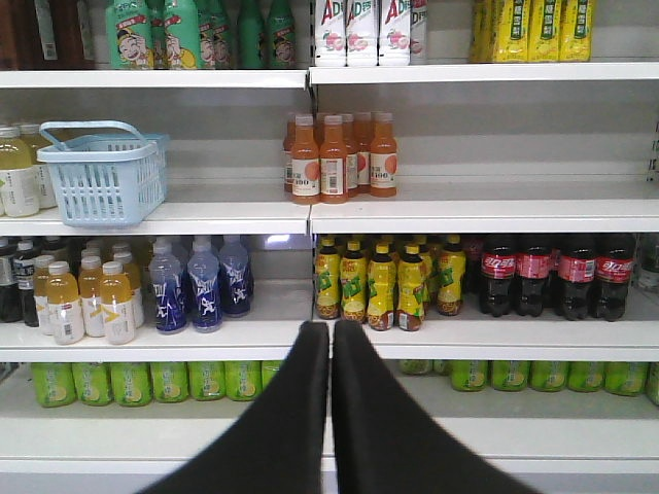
depth at the point at (629, 50):
124 centimeters
spatial distance the point at (521, 393) to the point at (61, 231):
118 centimeters
the point at (61, 231) vs the point at (521, 393) nearer:
The point at (61, 231)
the point at (217, 314) distance to camera:
121 centimeters
range to the point at (118, 311):
112 centimeters
the point at (455, 93) / the point at (118, 311) distance:
96 centimeters
the point at (178, 354) z-depth:
114 centimeters
